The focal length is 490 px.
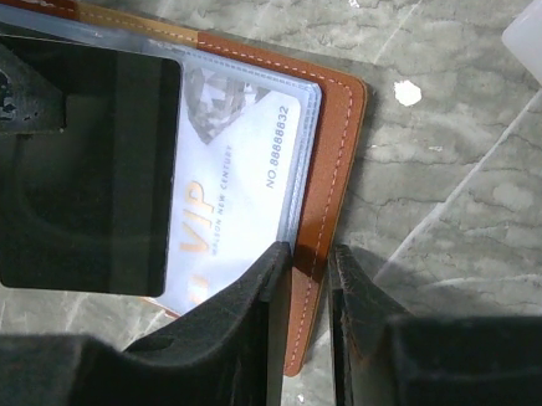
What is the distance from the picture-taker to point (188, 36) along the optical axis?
0.15 meters

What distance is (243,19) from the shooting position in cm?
14.6

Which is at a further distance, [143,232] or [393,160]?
[143,232]

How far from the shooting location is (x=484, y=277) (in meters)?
0.13

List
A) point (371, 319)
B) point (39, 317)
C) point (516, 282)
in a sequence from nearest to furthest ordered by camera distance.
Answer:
point (371, 319) < point (516, 282) < point (39, 317)

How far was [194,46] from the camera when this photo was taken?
0.494 ft

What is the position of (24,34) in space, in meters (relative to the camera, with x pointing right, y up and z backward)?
(-0.079, 0.055, -0.166)

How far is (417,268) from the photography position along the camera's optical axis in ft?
0.47

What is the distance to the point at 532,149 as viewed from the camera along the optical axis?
119 mm

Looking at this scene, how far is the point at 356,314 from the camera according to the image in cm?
8.7

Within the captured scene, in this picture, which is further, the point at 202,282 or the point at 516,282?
the point at 202,282

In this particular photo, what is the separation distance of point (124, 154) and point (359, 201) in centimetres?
7.7

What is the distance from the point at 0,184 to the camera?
169mm

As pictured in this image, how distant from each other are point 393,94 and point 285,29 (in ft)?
0.12

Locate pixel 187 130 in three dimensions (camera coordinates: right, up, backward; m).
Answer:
(-0.026, 0.023, -0.157)

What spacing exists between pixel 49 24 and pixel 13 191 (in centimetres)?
5.6

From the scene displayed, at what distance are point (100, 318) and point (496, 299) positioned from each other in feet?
0.52

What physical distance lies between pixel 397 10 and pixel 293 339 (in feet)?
0.35

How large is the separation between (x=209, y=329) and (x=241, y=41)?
0.09 m

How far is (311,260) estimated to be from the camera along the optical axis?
5.94 inches

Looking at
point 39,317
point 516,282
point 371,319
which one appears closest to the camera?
point 371,319

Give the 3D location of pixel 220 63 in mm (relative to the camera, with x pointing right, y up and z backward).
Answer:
(-15, 41, -145)

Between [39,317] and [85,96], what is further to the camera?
[39,317]
